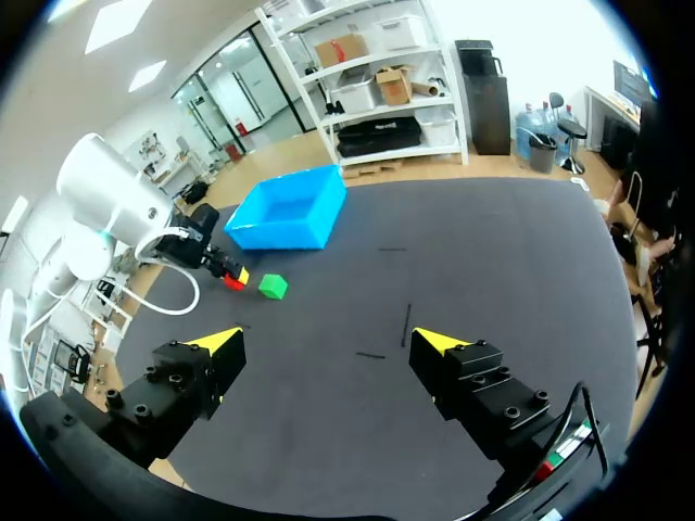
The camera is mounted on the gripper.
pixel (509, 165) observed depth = 1311 mm
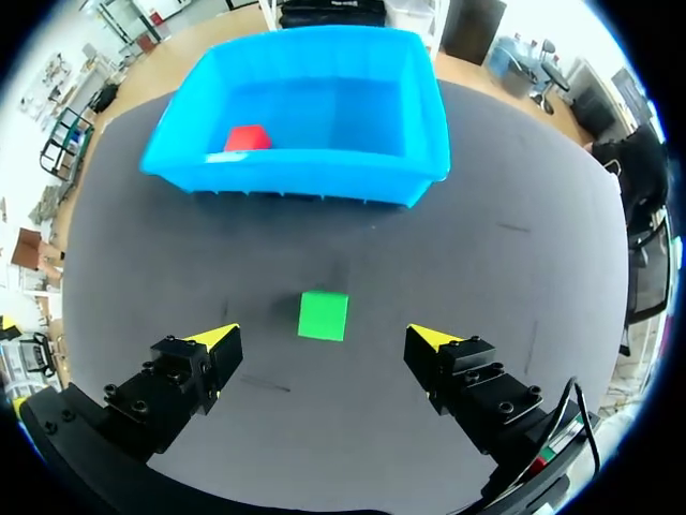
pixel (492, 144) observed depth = 178 mm
